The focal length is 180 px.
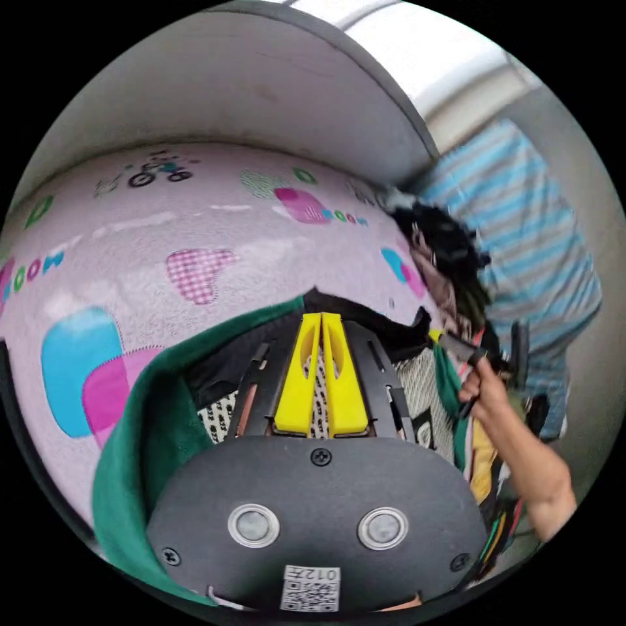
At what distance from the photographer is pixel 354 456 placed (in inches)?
1.80

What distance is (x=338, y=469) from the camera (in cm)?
4.3

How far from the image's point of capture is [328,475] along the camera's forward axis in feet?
0.136

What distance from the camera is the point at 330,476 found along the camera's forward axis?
0.041 metres

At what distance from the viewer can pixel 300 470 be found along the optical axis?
0.043 metres

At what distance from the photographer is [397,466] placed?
42mm

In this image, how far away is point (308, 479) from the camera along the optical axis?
0.040 meters

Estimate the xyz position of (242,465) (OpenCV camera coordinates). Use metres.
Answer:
(-0.022, 0.045, 0.042)

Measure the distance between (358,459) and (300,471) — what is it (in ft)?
0.058

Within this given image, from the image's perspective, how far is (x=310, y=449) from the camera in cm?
4.8

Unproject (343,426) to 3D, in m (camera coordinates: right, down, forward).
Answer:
(0.010, 0.040, 0.061)

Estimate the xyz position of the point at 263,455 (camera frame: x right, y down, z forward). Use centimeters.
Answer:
(-1.6, 4.2, 4.6)

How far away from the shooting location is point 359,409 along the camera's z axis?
6.7cm
